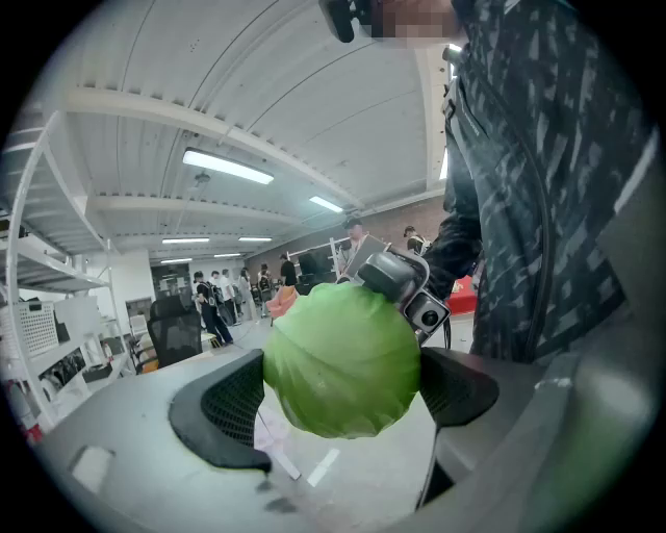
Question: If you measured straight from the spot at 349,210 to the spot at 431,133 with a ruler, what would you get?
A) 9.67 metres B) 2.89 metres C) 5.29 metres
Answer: B) 2.89 metres

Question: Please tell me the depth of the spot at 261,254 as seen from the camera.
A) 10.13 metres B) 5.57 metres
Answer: B) 5.57 metres

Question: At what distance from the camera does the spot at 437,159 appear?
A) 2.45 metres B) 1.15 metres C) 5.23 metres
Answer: A) 2.45 metres

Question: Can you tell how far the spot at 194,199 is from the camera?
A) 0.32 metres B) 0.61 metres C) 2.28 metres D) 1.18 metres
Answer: C) 2.28 metres

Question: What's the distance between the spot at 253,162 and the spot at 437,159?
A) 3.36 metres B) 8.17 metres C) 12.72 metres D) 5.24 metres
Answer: A) 3.36 metres

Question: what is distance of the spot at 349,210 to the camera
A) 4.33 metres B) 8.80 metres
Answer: A) 4.33 metres

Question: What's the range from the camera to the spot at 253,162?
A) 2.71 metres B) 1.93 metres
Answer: B) 1.93 metres

